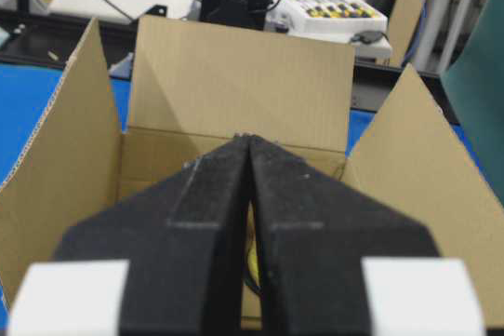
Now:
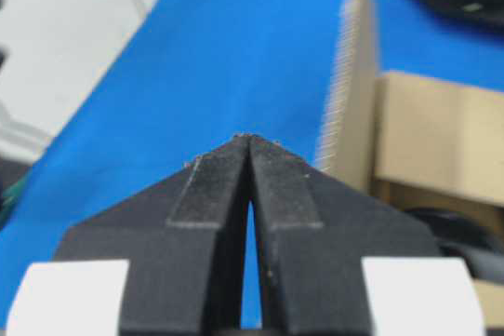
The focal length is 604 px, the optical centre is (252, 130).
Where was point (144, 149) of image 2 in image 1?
out of view
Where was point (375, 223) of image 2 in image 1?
on the gripper
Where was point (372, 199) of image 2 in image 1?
on the gripper
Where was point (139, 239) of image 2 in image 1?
on the gripper
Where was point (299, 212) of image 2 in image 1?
on the gripper
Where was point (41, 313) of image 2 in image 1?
on the gripper
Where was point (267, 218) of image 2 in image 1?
on the gripper
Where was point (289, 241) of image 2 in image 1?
on the gripper
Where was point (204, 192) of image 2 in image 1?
on the gripper
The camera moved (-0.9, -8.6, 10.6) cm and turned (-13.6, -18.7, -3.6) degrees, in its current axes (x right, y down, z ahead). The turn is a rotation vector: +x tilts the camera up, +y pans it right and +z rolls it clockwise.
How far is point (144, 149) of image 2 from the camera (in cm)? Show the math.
Same point in image 1: out of view, so can't triangulate
Depth ≈ 49.4 cm
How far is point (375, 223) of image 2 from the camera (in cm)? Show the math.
Same point in image 1: it moves with the camera, so can't triangulate
Depth ≈ 9.7 cm
